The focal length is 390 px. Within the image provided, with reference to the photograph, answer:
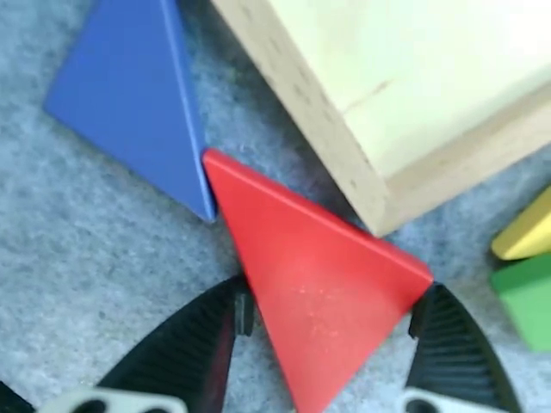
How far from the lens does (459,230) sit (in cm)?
10.3

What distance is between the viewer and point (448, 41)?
0.268 ft

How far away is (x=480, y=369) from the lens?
0.269 ft

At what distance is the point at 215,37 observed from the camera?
0.280 feet

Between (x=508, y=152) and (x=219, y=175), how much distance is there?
6.4cm

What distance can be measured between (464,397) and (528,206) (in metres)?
0.05

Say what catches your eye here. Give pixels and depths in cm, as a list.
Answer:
- red triangle [313, 274]: 10.0 cm
- dark blue triangle [134, 90]: 8.2 cm

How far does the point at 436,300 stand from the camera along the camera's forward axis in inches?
3.96

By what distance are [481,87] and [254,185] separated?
54 mm

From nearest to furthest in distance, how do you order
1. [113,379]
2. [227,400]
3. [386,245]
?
1. [113,379]
2. [386,245]
3. [227,400]

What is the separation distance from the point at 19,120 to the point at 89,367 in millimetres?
83

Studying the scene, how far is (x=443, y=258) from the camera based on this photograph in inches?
4.23

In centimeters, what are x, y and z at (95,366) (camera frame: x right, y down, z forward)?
(-6.3, 5.3, 12.9)

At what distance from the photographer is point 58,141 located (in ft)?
0.31

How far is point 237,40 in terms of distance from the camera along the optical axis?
86 millimetres

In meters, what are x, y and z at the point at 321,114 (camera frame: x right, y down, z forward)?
(0.008, -0.020, 0.085)

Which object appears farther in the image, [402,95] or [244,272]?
[244,272]

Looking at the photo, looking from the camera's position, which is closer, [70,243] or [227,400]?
[70,243]
